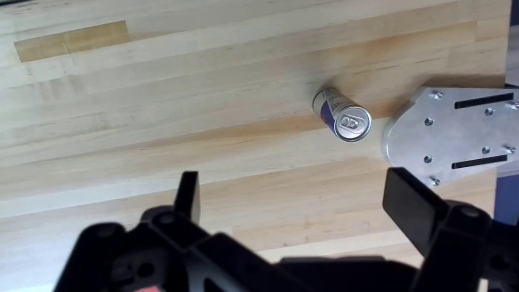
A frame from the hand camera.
Side to side, the width of the silver lid at (x=352, y=122) is about 5.1 centimeters.
